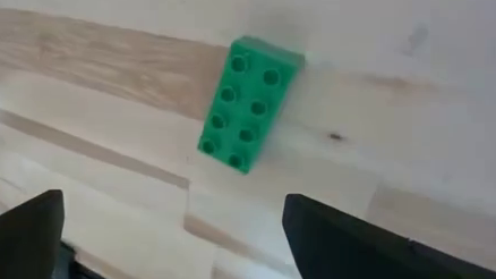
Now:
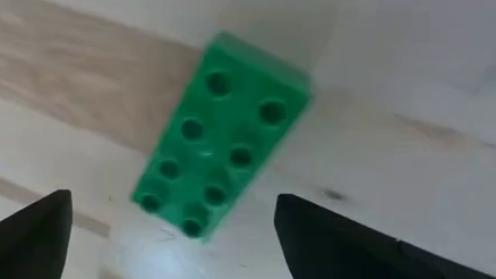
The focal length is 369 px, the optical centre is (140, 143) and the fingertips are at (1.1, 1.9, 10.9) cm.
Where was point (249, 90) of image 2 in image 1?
[256, 65]
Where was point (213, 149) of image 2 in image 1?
[241, 105]
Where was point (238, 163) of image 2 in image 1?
[257, 112]
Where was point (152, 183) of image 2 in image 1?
[208, 133]
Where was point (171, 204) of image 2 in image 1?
[221, 146]
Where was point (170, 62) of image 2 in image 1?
[217, 59]
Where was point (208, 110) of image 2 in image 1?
[235, 81]
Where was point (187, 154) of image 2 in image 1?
[226, 111]
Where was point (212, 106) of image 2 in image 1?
[236, 78]
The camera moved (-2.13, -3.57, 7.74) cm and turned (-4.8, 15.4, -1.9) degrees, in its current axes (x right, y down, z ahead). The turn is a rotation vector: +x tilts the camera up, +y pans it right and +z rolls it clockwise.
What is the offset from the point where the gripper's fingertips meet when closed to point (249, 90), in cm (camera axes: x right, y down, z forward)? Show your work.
In image 1: (256, 65)
Lens distortion: small
Without the rotation = (256, 65) rotated by (4.8, -15.4, 1.9) degrees = (157, 39)
Parallax in x = 157 − 249 = -92 px
Pixels from centre = 157 − 140 = 17 px
Depth = (focal length × move right − pixels from centre × move ahead) ÷ parallax = (369 × (-2.13) − 17 × 7.74) ÷ (-92) = (-785.97 − 131.58) ÷ (-92) = -917.55 ÷ (-92) = 10.0 cm
Right of the camera = (x − centre x) × depth ÷ focal length = (249 − 140) × 10.0 ÷ 369 = 3.0 cm
Down from the camera = (y − centre y) × depth ÷ focal length = (90 − 143) × 10.0 ÷ 369 = -1.4 cm
From the fingertips = (right, down, depth) − fingertips = (3.0, -1.4, 10.0) − (1.1, 1.9, 10.9) = (1.9, -3.3, -0.9) cm
Would closing now pinch that exact spot? no
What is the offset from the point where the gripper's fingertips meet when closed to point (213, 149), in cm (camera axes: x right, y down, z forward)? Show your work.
In image 1: (241, 105)
Lens distortion: small
Without the rotation = (241, 105) rotated by (4.8, -15.4, 1.9) degrees = (142, 77)
Parallax in y = 77 − 149 = -72 px
Pixels from centre = 77 − 143 = -66 px
Depth = (focal length × move down − pixels from centre × move ahead) ÷ parallax = (369 × (-3.57) − (-66) × 7.74) ÷ (-72) = (-1317.33 − (-510.84)) ÷ (-72) = -806.49 ÷ (-72) = 11.2 cm
Right of the camera = (x − centre x) × depth ÷ focal length = (213 − 140) × 11.2 ÷ 369 = 2.2 cm
Down from the camera = (y − centre y) × depth ÷ focal length = (149 − 143) × 11.2 ÷ 369 = 0.2 cm
From the fingertips = (right, down, depth) − fingertips = (2.2, 0.2, 11.2) − (1.1, 1.9, 10.9) = (1.1, -1.7, 0.3) cm
Would closing now pinch that exact spot? maybe
